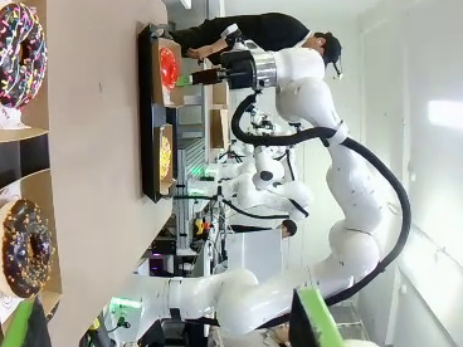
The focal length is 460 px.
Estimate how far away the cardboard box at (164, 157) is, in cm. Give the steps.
Real size ~ 16.0 cm
Edge pixels: (164, 125), (164, 194)
Size in pixels = 194 - 125 = 69 px
Depth = focal length * real size / size in pixels = 460 * 16.0 / 69 = 106.7 cm
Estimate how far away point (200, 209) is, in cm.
287.4
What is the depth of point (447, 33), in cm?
285.3
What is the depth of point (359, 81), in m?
4.90
